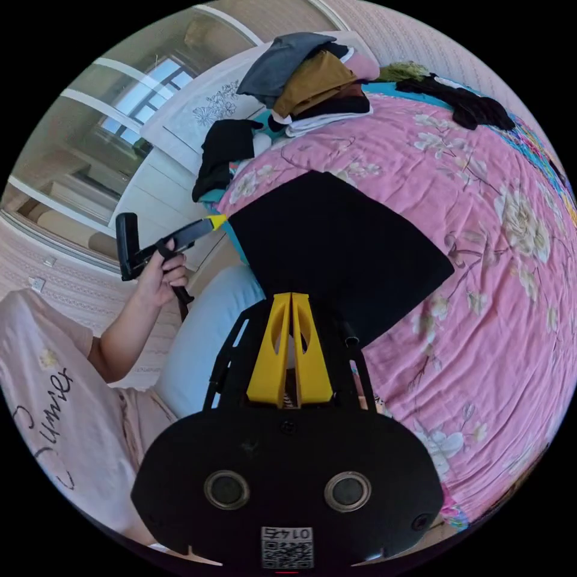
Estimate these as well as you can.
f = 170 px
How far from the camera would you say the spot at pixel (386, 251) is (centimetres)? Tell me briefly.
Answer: In camera coordinates, the spot at pixel (386, 251) has a depth of 22.1 centimetres.
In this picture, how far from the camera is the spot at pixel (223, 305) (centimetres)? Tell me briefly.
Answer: The estimated depth of the spot at pixel (223, 305) from the camera is 34.7 centimetres.
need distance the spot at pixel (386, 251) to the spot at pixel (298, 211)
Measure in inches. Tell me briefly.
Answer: Between the spot at pixel (386, 251) and the spot at pixel (298, 211), the distance is 7.2 inches.
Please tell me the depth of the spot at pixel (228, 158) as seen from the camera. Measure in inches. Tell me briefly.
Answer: From the viewpoint of this photo, the spot at pixel (228, 158) is 17.3 inches away.
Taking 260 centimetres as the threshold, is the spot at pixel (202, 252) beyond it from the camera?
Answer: no
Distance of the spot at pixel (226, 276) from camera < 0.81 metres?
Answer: yes
